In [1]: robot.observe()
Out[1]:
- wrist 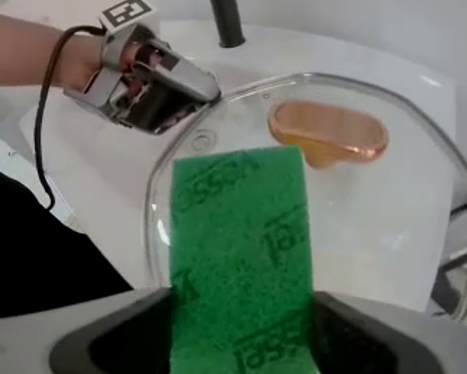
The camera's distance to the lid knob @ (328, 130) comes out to 4.7 inches.
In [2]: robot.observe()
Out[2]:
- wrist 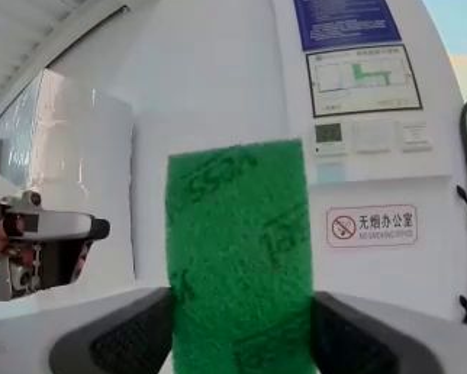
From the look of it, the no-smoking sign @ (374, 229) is 20.9 inches from the camera.
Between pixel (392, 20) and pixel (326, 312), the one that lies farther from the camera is pixel (392, 20).
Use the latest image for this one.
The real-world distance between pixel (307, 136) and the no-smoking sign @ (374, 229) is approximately 12.5 inches.
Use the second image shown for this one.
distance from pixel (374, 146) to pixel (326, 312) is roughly 22.1 inches
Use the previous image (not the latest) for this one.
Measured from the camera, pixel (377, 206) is 6.8 inches away.
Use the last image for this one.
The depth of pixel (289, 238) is 3.5 inches.
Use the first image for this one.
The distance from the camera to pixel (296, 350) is 3.6 inches.
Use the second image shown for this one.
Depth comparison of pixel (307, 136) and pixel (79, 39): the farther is pixel (79, 39).
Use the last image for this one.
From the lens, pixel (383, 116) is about 19.4 inches away.
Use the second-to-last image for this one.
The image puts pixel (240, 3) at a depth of 12.9 inches.
